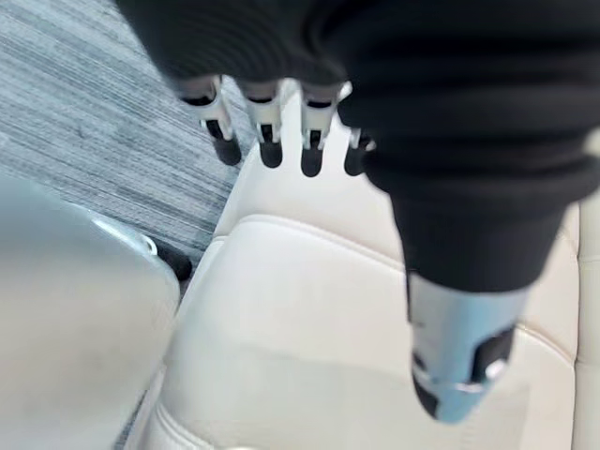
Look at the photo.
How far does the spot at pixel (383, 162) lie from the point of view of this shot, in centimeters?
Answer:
Somewhere near 5.0cm.
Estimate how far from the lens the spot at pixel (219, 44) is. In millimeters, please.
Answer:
Approximately 58mm.
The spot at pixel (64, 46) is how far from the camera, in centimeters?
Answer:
Close to 54.4cm.
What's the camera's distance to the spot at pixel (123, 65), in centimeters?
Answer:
57.6cm.
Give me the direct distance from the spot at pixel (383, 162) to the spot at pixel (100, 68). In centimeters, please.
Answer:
Roughly 73.3cm.
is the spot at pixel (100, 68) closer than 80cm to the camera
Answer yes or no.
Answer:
Yes.
